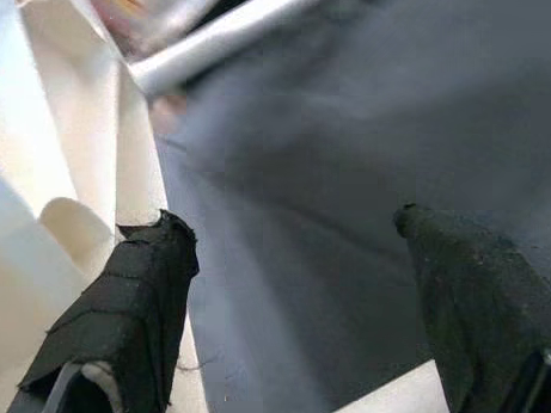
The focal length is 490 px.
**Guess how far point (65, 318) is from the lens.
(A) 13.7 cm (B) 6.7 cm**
B

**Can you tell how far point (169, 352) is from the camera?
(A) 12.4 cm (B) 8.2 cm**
B

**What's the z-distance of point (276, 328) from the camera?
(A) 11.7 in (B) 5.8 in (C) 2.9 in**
A

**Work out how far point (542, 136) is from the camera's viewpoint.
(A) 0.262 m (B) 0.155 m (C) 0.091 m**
A

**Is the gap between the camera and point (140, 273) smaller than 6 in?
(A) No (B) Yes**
B

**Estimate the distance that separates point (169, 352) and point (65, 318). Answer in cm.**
2.0 cm.

